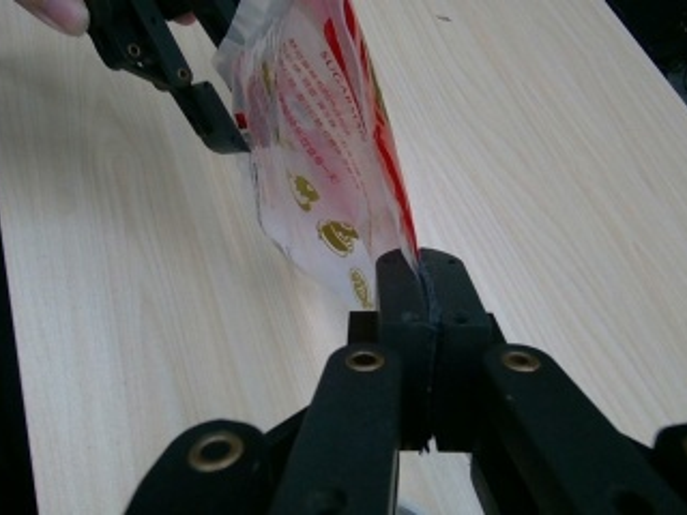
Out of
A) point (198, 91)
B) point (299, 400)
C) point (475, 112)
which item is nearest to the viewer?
point (198, 91)

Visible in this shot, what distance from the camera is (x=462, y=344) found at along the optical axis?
77 mm

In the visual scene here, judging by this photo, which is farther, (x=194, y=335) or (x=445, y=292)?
(x=194, y=335)

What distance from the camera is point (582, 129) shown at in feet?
1.344

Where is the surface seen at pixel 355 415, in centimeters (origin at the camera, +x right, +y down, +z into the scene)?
(0.2, 2.0, 6.0)

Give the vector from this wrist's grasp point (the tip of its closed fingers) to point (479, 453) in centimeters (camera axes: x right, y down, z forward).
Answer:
(0.6, 2.6, -3.6)

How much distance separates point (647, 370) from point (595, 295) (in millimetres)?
63

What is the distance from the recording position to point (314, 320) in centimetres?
29.7

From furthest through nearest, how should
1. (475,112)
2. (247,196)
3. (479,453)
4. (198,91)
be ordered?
(475,112), (247,196), (198,91), (479,453)

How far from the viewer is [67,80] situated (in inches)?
13.55

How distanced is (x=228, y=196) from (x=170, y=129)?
0.068 meters

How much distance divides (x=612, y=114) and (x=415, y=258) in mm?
423

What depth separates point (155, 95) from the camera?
35.0 cm

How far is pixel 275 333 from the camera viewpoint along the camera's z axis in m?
0.290

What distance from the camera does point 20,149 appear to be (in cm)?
31.6

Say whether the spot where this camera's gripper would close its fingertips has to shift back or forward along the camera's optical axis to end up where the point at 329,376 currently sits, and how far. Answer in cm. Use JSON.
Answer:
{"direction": "back", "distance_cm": 4.3}

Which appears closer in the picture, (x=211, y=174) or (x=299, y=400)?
(x=299, y=400)

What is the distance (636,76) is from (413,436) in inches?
20.48

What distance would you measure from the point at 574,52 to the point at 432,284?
1.551 ft

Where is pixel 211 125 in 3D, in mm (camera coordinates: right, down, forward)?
(-64, -65, 233)

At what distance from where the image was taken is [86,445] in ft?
0.822

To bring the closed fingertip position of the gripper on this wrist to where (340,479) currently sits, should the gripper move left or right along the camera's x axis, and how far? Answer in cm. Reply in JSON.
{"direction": "left", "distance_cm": 1.7}

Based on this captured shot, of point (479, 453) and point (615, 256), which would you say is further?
point (615, 256)

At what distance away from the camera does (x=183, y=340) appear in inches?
11.03

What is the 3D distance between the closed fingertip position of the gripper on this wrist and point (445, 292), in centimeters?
2.3

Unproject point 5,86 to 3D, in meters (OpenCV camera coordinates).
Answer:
(-0.231, -0.117, 0.334)
